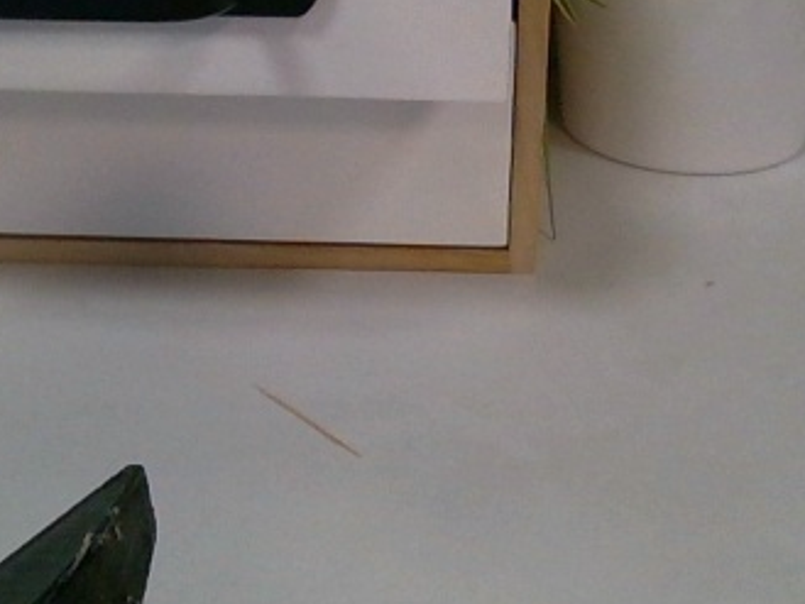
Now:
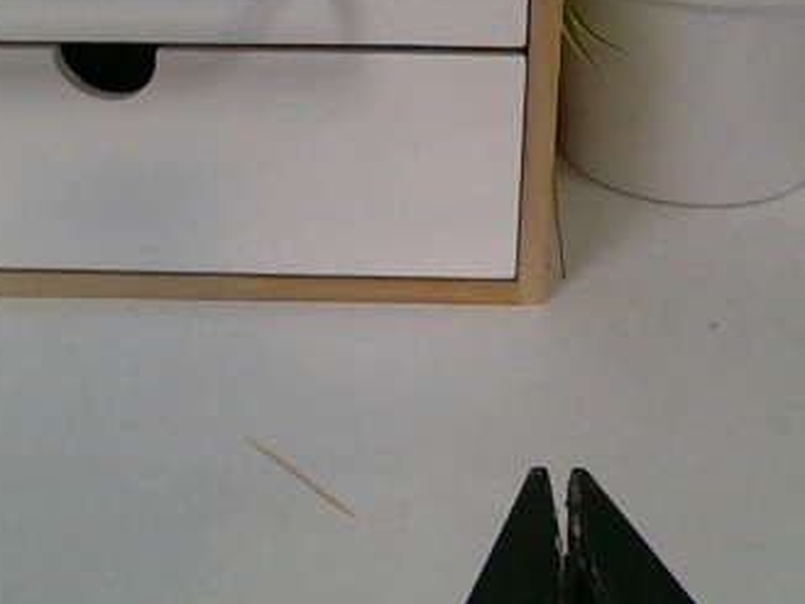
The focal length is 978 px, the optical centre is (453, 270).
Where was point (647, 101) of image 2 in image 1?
[643, 70]
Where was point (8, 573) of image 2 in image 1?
[18, 509]
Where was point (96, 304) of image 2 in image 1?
[103, 265]
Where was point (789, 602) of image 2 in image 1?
[781, 534]
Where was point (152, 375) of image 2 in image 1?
[158, 329]
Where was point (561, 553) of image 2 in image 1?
on the gripper
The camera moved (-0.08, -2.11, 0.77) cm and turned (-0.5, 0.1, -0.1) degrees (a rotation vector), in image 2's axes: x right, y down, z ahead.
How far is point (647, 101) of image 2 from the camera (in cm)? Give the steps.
Same point in image 1: (643, 70)
Lens distortion: small
With the camera's turn undone = (643, 70) rotated by (0.5, -0.1, 0.1) degrees = (642, 61)
Disparity in y = 61 - 101 = -40 px
Pixels from centre = 61 - 270 = -209 px
Depth = (focal length * move down - pixels from centre * move ahead) / disparity = (978 * (-2.11) - (-209) * 0.77) / (-40) = (-2063.58 - (-160.93)) / (-40) = -1902.65 / (-40) = 47.6 cm
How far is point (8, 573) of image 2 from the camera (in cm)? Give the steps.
Same point in image 1: (18, 509)
Lens distortion: small
With the camera's turn undone = (18, 509) rotated by (0.5, -0.1, 0.1) degrees = (16, 499)
Disparity in y = 499 - 573 = -74 px
Pixels from centre = 499 - 270 = 229 px
Depth = (focal length * move down - pixels from centre * move ahead) / disparity = (978 * (-2.11) - 229 * 0.77) / (-74) = (-2063.58 - 176.33) / (-74) = -2239.91 / (-74) = 30.3 cm
